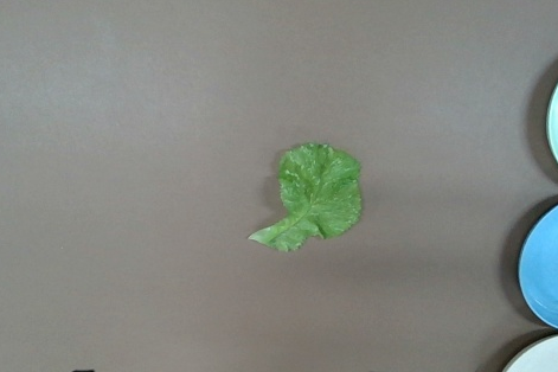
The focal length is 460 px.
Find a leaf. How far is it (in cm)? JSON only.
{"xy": [319, 175], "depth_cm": 60.1}
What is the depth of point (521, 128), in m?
0.61
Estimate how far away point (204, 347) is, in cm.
65.6
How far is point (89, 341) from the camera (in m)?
0.65
